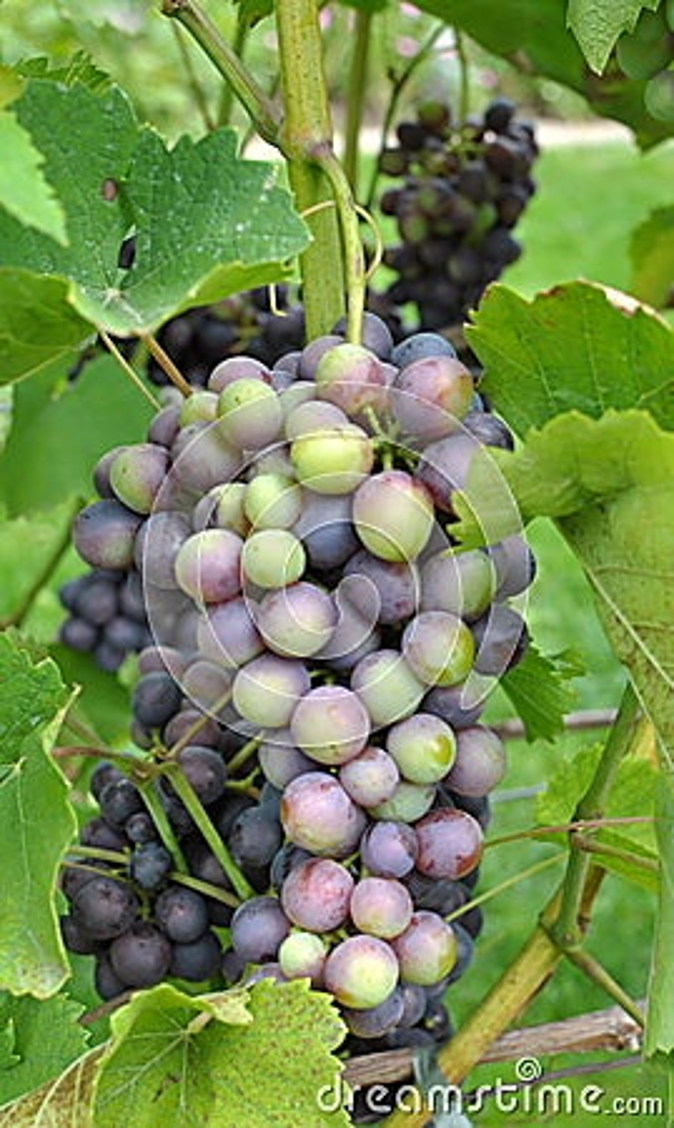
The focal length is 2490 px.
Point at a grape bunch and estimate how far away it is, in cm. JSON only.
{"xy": [304, 685], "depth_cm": 57.8}
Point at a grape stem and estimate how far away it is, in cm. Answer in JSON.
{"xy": [206, 830], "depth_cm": 64.1}
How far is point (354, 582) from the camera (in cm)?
57.6
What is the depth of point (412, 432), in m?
0.58
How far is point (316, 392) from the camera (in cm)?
58.2
